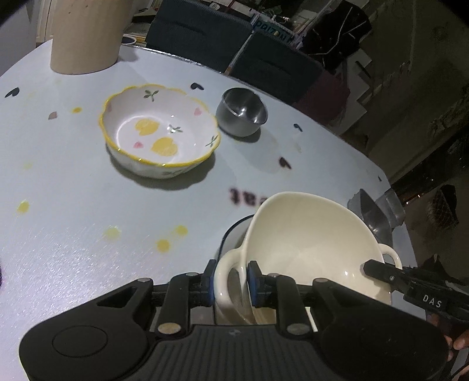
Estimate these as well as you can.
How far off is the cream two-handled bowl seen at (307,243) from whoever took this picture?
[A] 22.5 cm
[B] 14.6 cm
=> [A]
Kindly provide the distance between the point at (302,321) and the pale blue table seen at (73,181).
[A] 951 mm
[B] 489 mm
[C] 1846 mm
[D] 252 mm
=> [D]
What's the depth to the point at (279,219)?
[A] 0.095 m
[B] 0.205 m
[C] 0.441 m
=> [B]
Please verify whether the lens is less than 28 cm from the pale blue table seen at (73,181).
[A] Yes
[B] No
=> [A]
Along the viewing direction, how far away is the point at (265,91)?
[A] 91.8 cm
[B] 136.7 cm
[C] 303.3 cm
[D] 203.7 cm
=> [A]
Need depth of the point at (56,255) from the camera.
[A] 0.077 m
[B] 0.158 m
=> [B]
